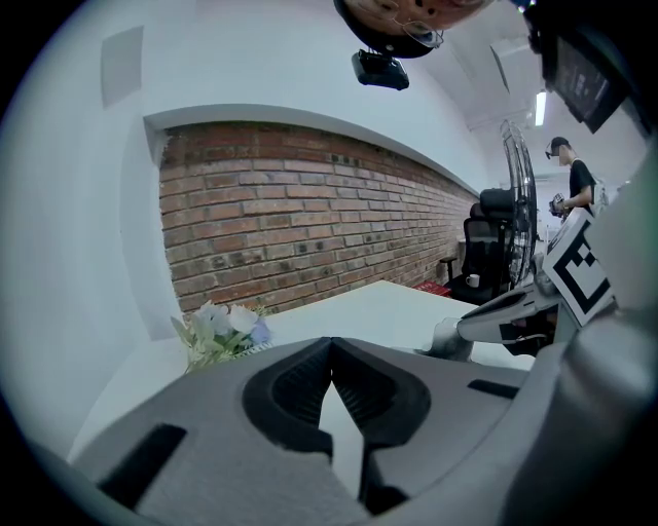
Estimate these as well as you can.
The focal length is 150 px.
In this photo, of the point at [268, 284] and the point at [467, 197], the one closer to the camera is the point at [268, 284].
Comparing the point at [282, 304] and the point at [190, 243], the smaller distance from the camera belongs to the point at [190, 243].
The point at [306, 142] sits 23 in from the camera.
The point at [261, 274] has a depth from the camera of 22 in.
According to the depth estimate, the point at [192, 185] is 16 in from the camera.
